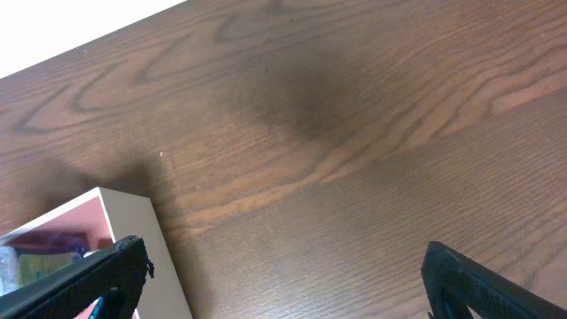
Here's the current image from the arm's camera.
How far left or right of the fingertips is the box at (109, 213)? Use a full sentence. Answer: The left/right gap between the gripper fingers and the box at (109, 213) measures 16.8 centimetres left.
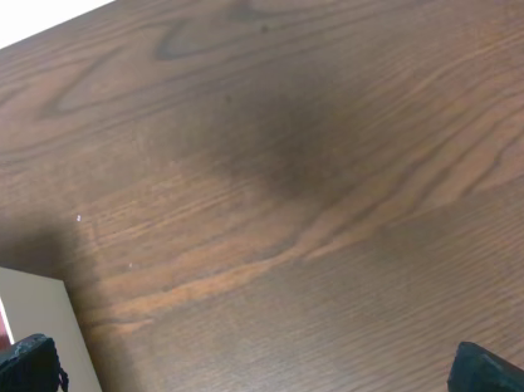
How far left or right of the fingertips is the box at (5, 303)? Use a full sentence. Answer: The left/right gap between the gripper fingers and the box at (5, 303) measures 16.9 centimetres left.
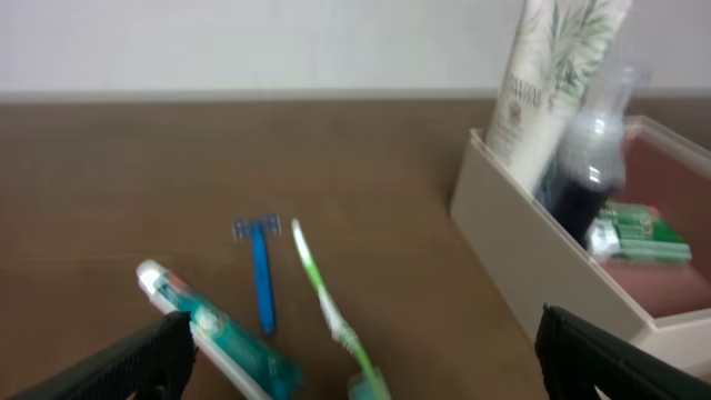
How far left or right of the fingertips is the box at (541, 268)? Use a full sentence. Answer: The left/right gap between the gripper fingers and the box at (541, 268) measures 12.2 centimetres right.
